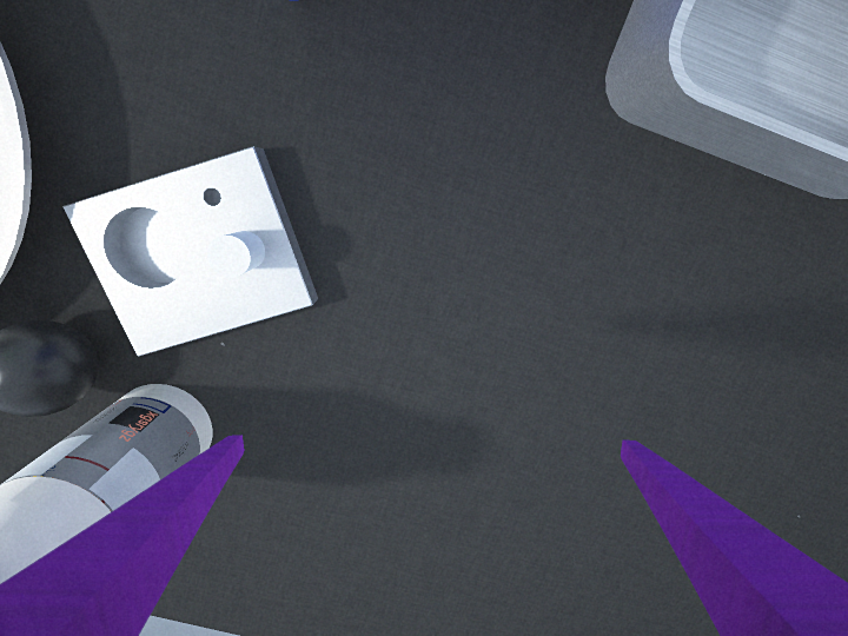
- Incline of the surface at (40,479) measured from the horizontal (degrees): 89
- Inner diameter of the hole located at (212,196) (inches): 0.3
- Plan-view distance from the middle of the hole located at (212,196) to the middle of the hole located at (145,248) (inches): 1.5
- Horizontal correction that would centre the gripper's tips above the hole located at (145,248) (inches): 5.0
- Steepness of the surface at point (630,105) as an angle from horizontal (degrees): 90
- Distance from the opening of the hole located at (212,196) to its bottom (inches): 0.3
